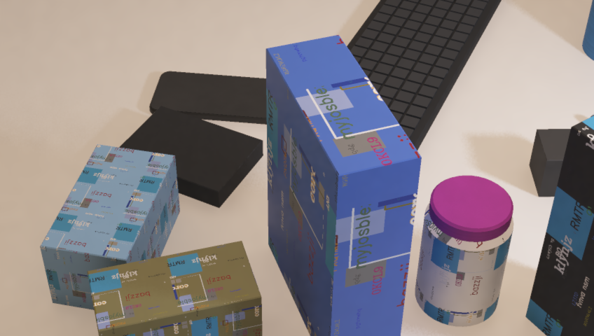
camera depth of the box seen at (199, 153): 990 millimetres
farther from lens, the spot at (439, 89) or the jar seen at (464, 250): the spot at (439, 89)
distance camera to the spot at (548, 171): 957 millimetres
the spot at (387, 218) camera range: 717 millimetres
larger camera distance the spot at (36, 222) or the spot at (447, 69): the spot at (447, 69)
distance from camera to the spot at (388, 21): 1184 millimetres
camera depth of the spot at (223, 262): 808 millimetres
line length the box seen at (199, 153) to the jar seen at (464, 250): 312 millimetres
